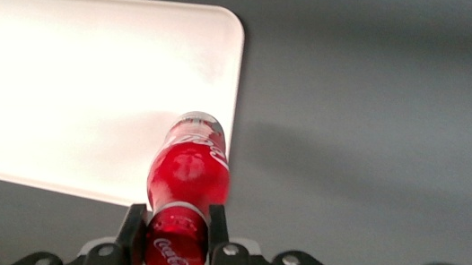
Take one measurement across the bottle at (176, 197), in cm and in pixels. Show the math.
Actual size ≈ 4.4 cm
Edge pixels: (148, 197), (226, 199)
Apparent size = √((226 - 148)² + (199 - 197)²) = 78 px
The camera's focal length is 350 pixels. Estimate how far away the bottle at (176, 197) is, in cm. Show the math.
Depth = focal length × actual size / apparent size = 350 × 4.4 / 78 = 19.7 cm
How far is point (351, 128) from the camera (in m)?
0.40
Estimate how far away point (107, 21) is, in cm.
43.3
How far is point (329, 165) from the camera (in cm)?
40.8
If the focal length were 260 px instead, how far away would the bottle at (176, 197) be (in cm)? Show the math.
Depth = focal length × actual size / apparent size = 260 × 4.4 / 78 = 14.7 cm
